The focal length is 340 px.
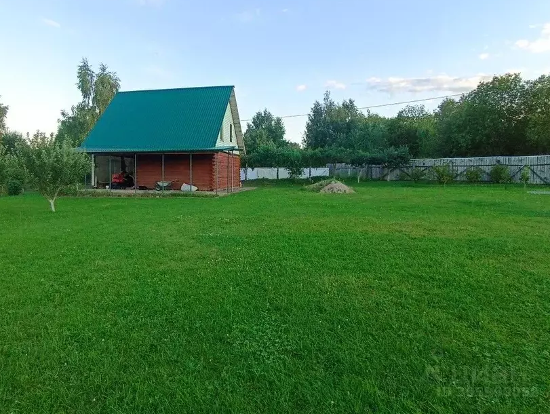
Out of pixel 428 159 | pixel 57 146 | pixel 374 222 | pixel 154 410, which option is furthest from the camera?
pixel 428 159

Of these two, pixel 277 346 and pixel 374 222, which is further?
pixel 374 222

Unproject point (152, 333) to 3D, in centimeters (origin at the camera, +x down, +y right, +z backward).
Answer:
(115, -113, -310)

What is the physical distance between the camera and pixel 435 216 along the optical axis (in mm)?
9236

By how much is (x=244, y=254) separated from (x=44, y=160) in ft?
28.1

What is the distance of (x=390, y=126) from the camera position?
3800 centimetres

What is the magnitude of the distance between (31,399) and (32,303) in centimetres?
180

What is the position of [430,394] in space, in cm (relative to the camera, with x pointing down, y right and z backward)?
(122, 101, -236)

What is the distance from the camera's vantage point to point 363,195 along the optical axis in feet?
52.7

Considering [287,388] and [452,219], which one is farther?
[452,219]

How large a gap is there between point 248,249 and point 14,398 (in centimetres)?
388

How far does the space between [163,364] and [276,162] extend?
2711 centimetres

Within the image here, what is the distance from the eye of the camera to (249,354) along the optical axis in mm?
2801

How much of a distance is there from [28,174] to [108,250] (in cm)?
688

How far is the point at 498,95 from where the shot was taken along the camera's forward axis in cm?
2755

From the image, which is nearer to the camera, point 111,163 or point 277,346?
point 277,346

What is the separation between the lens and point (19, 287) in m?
4.14

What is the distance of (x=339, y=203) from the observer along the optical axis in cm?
1258

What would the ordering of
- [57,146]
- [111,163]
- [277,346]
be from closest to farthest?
[277,346], [57,146], [111,163]

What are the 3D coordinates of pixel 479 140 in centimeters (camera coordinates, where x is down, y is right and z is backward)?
(-546, 1644, -2815)

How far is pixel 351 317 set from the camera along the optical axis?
133 inches

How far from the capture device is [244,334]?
3.09m

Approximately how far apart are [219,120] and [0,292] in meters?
16.3
